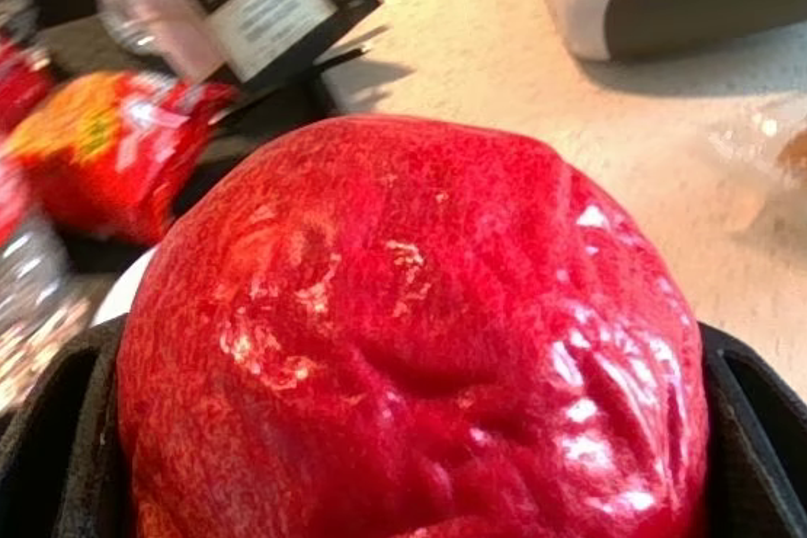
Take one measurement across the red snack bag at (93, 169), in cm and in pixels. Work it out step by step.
Physical size ≈ 6.8 cm
Endpoints: (65, 226), (143, 71)
Size in the image = √((143 - 65)² + (226 - 71)²) = 174 px
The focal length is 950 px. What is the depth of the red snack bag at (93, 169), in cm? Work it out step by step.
Distance = focal length · physical size / size in the image = 950 · 6.8 / 174 = 37.1 cm
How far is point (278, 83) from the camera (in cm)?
41.6
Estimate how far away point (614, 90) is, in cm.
39.9
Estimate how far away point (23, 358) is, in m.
0.33
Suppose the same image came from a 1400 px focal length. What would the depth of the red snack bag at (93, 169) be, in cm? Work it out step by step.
Distance = focal length · physical size / size in the image = 1400 · 6.8 / 174 = 54.7 cm
